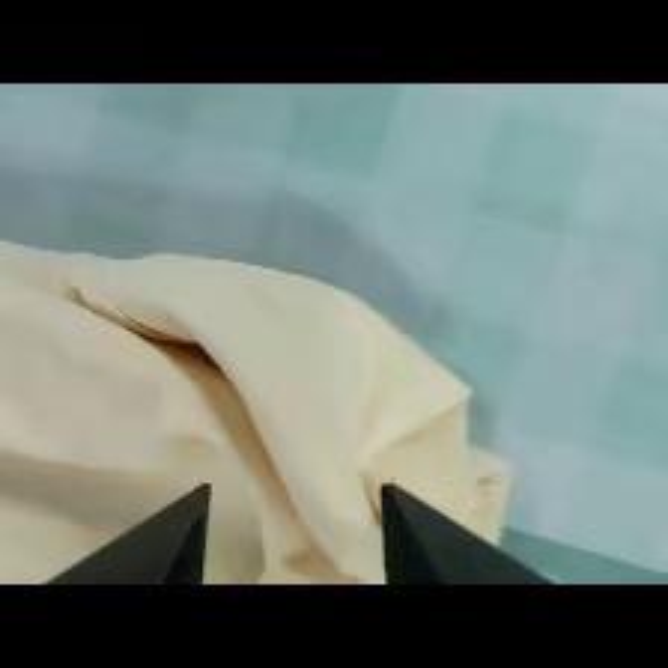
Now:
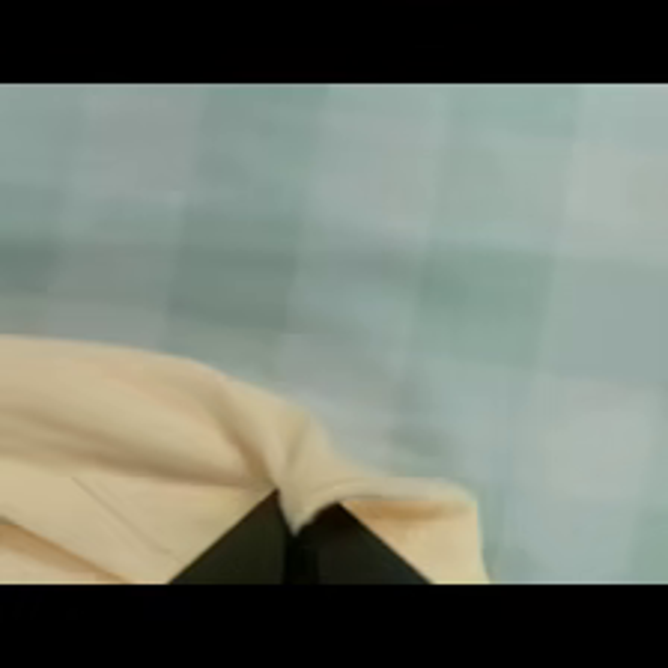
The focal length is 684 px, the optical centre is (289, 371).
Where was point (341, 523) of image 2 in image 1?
on the gripper
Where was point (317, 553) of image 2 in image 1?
on the gripper
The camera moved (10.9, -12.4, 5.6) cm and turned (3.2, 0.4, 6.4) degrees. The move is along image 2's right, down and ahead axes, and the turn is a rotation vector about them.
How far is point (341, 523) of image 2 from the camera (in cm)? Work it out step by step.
In image 1: it moves with the camera, so can't triangulate
Depth ≈ 16.3 cm
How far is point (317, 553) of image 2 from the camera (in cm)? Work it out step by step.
In image 1: it moves with the camera, so can't triangulate
Depth ≈ 15.7 cm
